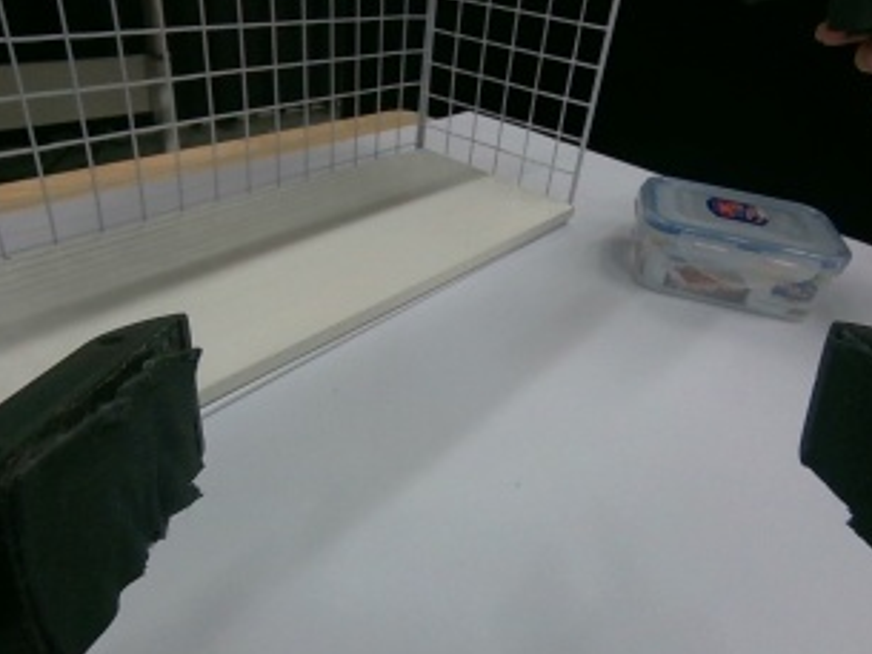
the container major axis length: 4.9 inches
the container camera depth: 14.6 inches
